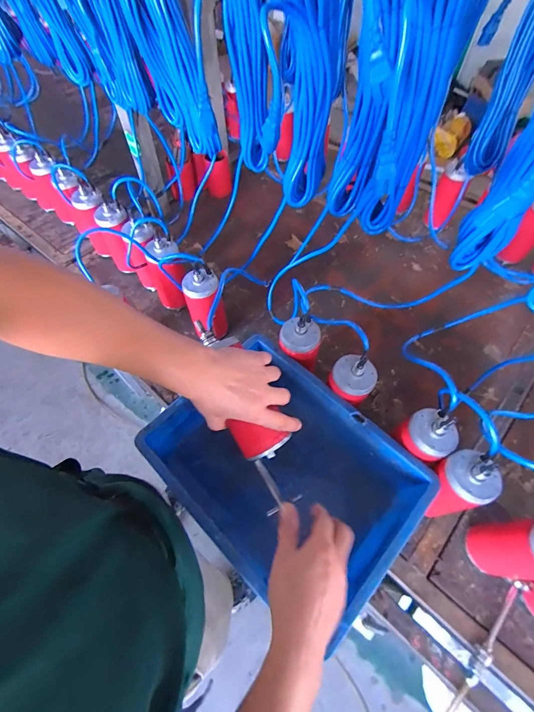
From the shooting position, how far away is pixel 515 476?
2.064 ft

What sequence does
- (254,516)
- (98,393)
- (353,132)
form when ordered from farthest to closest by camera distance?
(98,393) > (254,516) > (353,132)

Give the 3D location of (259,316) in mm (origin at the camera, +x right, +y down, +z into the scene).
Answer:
(-19, -102, 842)

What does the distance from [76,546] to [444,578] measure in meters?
0.57

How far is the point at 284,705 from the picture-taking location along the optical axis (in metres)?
0.29

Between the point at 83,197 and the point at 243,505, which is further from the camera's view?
the point at 83,197

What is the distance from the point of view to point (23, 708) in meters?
0.18

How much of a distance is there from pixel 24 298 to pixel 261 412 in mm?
273

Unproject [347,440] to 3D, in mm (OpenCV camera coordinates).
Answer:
(144, 152, 588)

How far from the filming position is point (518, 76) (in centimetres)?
52.0

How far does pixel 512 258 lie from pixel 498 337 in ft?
0.86

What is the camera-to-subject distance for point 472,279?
88.8cm

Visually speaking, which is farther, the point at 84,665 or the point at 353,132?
the point at 353,132

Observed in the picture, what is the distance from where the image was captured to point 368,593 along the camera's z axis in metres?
0.43

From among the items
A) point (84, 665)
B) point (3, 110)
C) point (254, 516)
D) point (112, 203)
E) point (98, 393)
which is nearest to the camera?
point (84, 665)

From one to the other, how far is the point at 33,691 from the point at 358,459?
1.612 feet

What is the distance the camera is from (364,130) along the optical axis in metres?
0.45

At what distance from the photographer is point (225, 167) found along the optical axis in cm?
105.1

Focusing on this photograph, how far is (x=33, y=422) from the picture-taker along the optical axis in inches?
60.14

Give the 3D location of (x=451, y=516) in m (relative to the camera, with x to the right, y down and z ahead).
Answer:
(0.334, 0.293, 0.596)

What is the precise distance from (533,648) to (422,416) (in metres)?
0.40

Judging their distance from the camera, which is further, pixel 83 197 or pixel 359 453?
pixel 83 197

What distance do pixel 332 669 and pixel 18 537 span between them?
1.27 m
